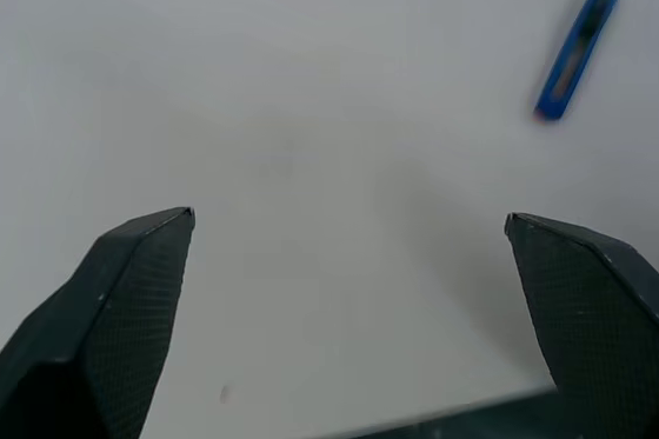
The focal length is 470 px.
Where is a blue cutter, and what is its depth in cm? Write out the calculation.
Pixel: (577, 68)
Endpoints: (563, 44), (589, 57)
Apparent size = √((589 − 563)² + (57 − 44)²) = 29 px
Real size ≈ 1.4 cm
Distance from the camera = focal length × real size / apparent size = 470 × 1.4 / 29 = 22.7 cm
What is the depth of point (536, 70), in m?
0.23
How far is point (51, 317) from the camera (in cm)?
6.0
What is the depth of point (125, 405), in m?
0.07
